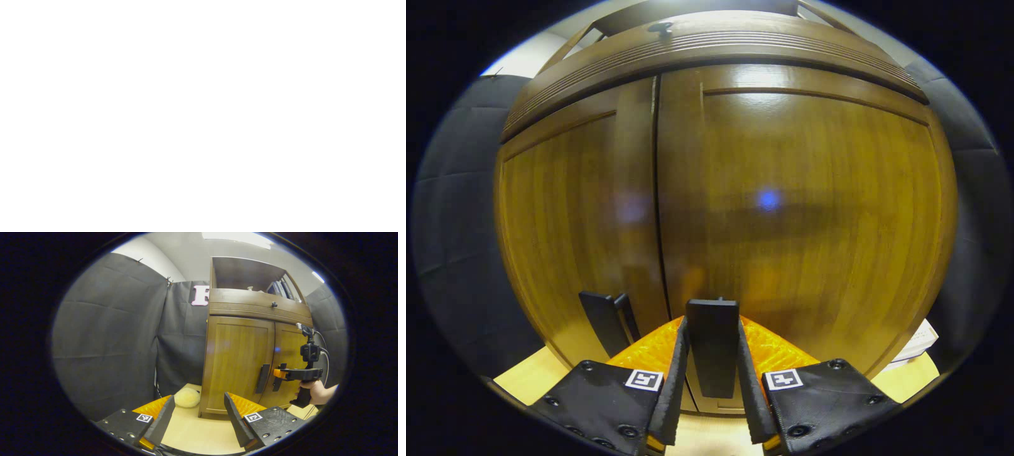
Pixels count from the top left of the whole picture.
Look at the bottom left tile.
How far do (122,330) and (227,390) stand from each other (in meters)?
0.926

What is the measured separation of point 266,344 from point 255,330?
3.47 inches

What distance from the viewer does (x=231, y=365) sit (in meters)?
0.417

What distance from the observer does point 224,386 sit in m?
0.425

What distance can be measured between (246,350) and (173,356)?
2.776ft

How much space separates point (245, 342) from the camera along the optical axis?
39.6cm

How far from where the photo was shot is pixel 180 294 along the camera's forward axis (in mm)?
1127

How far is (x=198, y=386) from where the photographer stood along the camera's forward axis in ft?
3.329

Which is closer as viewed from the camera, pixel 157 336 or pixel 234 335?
pixel 234 335

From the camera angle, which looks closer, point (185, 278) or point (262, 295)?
point (262, 295)

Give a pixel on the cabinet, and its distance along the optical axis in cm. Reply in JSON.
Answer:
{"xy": [239, 356], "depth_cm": 40.5}

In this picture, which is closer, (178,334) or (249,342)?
(249,342)

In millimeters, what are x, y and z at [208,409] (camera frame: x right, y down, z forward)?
(57, 393, 437)

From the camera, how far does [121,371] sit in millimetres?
639

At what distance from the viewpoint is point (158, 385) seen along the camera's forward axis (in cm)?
114.0

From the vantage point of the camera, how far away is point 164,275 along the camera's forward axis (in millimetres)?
1203

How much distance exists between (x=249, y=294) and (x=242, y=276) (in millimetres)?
515

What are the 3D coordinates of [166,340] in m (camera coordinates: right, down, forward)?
(-0.369, -0.059, 1.087)
